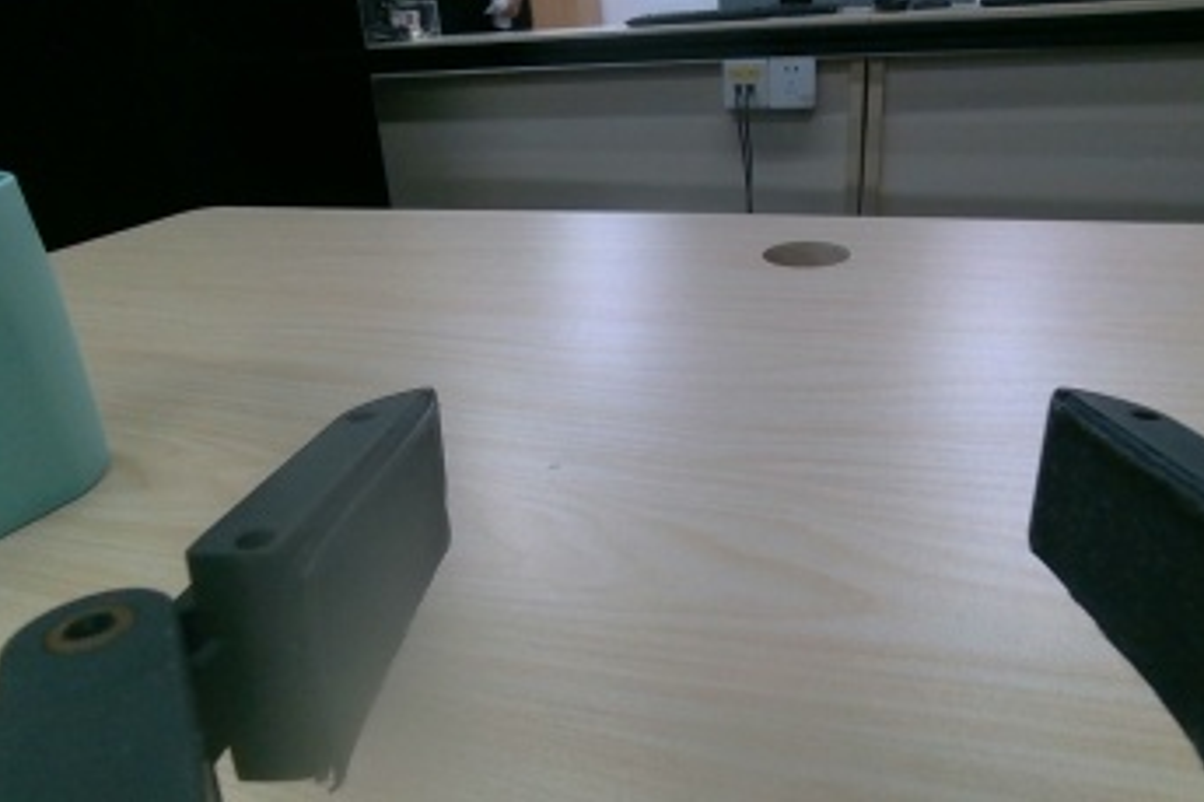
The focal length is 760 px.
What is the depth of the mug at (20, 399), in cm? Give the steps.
Real size ~ 10.5 cm
Opposite edges: (20, 190), (20, 527)
Size in pixels = 527 - 190 = 337 px
Distance = focal length * real size / size in pixels = 760 * 10.5 / 337 = 23.7 cm
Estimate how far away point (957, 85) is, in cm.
125.7
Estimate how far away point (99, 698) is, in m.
0.051
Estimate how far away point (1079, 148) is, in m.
1.226
